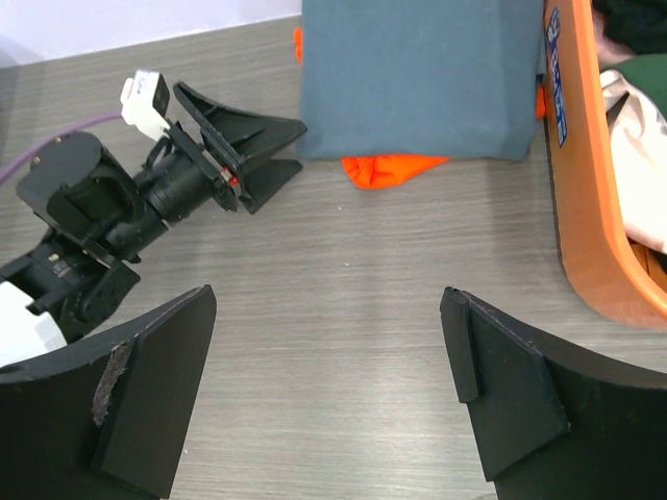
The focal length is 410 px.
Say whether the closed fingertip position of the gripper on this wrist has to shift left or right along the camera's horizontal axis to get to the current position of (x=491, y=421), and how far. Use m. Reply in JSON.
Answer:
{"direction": "right", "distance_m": 0.044}

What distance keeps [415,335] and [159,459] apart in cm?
33.2

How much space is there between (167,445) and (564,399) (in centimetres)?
9.7

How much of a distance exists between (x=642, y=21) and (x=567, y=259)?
20.0cm

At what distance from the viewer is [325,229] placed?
1.490 feet

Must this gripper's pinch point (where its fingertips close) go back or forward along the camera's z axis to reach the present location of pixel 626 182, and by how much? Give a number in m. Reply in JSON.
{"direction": "forward", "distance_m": 0.136}

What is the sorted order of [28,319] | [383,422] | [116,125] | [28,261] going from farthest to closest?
[116,125]
[383,422]
[28,261]
[28,319]

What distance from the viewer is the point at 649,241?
0.297 meters

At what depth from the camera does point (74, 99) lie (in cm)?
57.8

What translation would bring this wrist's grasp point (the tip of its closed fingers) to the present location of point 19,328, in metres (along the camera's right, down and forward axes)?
(-0.228, 0.040, 0.146)

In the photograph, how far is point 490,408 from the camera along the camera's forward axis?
108 millimetres

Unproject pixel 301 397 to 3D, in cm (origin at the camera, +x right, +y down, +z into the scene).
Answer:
(-3.5, 15.3, 42.2)

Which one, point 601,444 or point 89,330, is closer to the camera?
point 601,444

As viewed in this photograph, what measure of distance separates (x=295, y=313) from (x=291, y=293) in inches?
0.87

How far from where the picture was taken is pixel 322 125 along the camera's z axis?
0.438 m

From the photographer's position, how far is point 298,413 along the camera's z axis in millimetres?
419

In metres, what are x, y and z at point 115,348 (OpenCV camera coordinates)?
(-0.047, 0.021, 0.086)

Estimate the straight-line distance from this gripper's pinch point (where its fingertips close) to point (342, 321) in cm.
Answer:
28.6

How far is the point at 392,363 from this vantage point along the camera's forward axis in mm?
410

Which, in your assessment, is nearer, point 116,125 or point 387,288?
point 387,288

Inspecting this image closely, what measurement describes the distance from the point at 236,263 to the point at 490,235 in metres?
0.279

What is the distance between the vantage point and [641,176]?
283mm

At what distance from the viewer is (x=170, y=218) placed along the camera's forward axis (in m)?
0.375

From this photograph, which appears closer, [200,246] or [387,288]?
[387,288]

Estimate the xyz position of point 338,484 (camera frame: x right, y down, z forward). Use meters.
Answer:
(0.003, 0.230, 0.396)

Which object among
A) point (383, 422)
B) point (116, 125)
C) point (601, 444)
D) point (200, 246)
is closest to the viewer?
point (601, 444)

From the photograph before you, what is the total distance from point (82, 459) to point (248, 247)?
15.80 inches
